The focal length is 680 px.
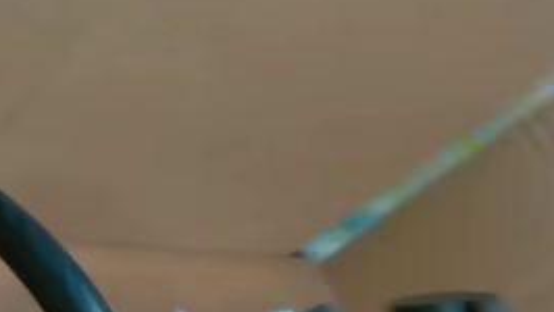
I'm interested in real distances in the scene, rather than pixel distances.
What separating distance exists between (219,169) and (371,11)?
0.28 meters

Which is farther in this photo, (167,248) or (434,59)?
(167,248)

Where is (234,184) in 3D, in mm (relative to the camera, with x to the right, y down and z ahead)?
(-61, 38, 929)

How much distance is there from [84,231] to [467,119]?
0.59 metres

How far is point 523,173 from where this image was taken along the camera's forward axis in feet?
3.60

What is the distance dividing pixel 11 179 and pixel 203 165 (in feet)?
0.80

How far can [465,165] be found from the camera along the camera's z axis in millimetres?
1157

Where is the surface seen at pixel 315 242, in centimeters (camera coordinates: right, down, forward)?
(6.2, 15.1, 123.2)

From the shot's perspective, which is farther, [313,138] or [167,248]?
[167,248]

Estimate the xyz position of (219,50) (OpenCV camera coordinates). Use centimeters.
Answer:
(-6.0, -10.7, 68.5)

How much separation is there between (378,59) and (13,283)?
0.50 metres

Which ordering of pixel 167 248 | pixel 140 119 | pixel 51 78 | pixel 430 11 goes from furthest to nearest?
pixel 167 248
pixel 430 11
pixel 140 119
pixel 51 78

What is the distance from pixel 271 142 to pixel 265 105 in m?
0.09

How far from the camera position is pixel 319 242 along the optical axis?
1.24 m

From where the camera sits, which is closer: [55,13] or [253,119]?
[55,13]

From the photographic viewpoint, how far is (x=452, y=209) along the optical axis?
1158 mm

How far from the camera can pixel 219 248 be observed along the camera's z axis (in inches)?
42.40

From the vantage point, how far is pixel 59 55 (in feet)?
1.93

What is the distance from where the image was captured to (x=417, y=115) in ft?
3.23

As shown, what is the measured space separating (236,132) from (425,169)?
1.473 feet

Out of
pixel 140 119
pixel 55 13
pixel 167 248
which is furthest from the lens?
pixel 167 248

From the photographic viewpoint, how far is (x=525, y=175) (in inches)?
43.14

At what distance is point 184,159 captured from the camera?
821mm
